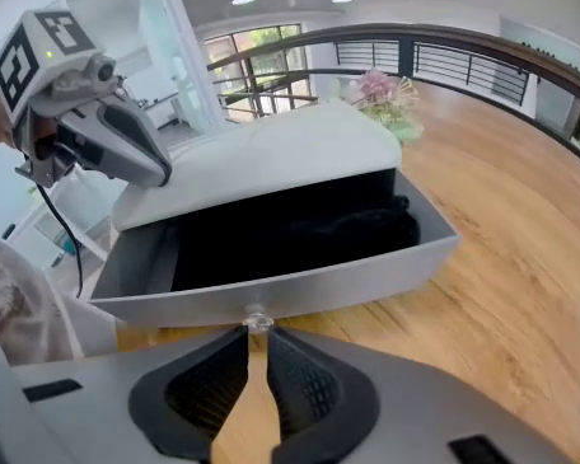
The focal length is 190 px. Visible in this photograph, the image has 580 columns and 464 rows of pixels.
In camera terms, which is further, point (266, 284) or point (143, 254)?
point (143, 254)

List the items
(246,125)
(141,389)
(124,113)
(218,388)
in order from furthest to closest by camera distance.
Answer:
(246,125), (124,113), (218,388), (141,389)

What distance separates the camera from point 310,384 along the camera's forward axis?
0.068 m

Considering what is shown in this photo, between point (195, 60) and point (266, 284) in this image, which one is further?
point (195, 60)

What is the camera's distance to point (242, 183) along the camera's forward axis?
13.1cm

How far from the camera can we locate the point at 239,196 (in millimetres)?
128

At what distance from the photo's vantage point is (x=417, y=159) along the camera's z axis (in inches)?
9.61

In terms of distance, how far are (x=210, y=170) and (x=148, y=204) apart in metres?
0.062

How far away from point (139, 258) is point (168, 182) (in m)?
0.079

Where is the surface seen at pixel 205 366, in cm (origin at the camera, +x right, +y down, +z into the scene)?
(-3.3, 5.5, 6.3)

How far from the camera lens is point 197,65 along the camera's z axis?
1514 millimetres

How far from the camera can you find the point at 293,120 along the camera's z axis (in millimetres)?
185

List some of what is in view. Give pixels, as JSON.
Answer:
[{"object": "small clear knob", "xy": [257, 323]}]

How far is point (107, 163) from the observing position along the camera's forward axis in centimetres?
10.9

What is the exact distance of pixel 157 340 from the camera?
0.141 m

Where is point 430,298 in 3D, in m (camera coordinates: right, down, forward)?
(0.116, 0.052, 0.138)

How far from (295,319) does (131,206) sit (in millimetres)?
176

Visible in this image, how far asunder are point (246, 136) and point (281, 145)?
0.052 metres
